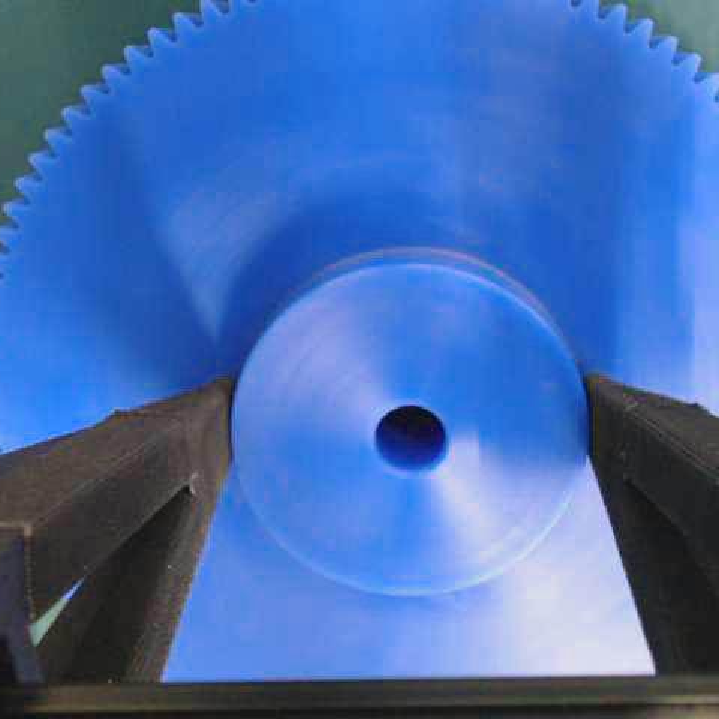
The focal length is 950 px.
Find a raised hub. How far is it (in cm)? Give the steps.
Position in the image: (412, 511)
Edge pixels: (232, 423), (586, 423)
Size in pixels = 586 - 232 = 354 px
Real size ≈ 6.0 cm
Distance from the camera = focal length · real size / size in pixels = 950 · 6.0 / 354 = 16.1 cm
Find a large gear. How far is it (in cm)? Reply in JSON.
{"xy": [427, 196], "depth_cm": 15.9}
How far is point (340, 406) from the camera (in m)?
0.160
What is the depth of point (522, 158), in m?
0.158
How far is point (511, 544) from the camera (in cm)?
16.7
